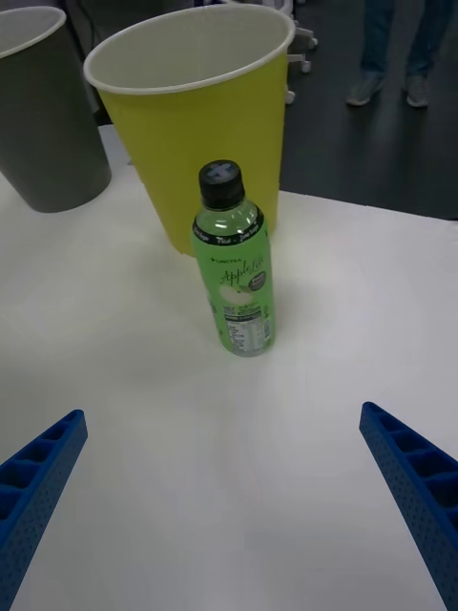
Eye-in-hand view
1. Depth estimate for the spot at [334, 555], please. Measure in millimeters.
roughly 284 millimeters
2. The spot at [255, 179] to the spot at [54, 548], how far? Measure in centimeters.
roughly 39.6 centimeters
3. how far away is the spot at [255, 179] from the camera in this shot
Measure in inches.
roughly 16.0 inches
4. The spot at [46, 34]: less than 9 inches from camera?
nope
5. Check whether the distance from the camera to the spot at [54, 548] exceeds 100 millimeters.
yep
